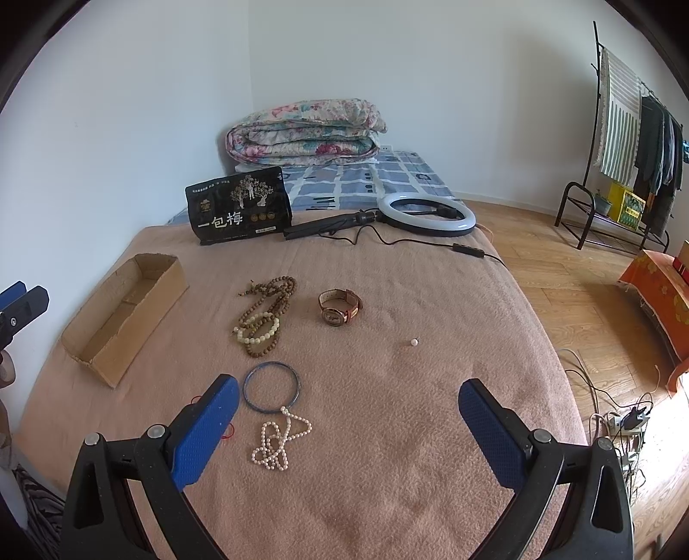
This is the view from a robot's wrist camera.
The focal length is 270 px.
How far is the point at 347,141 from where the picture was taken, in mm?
1060mm
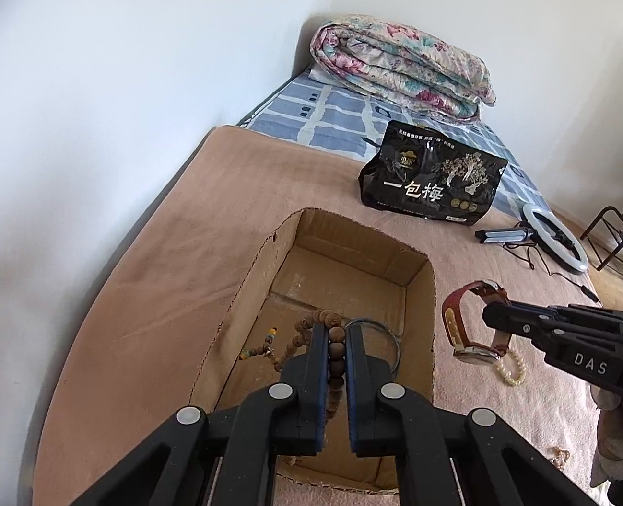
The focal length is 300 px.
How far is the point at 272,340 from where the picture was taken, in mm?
274mm
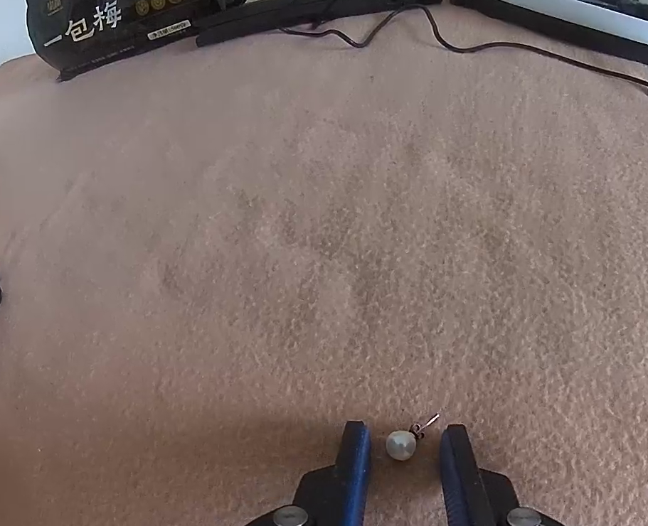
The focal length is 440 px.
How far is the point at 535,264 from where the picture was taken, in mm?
147mm
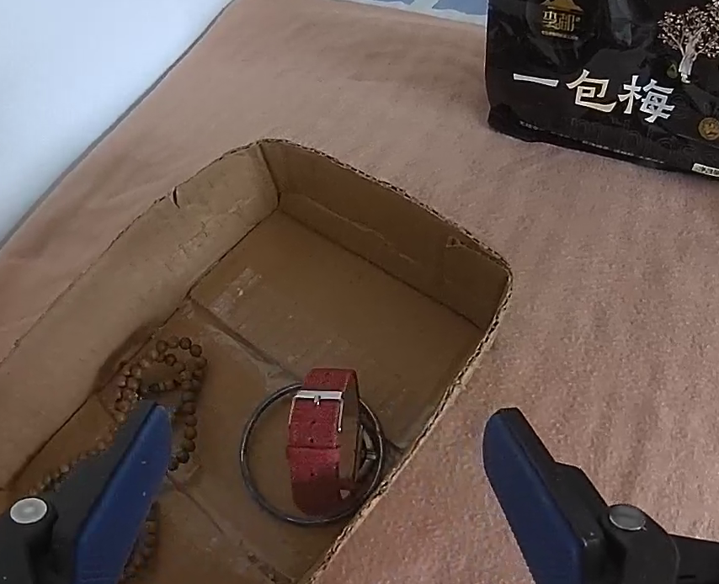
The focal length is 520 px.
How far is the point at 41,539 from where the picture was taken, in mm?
64mm
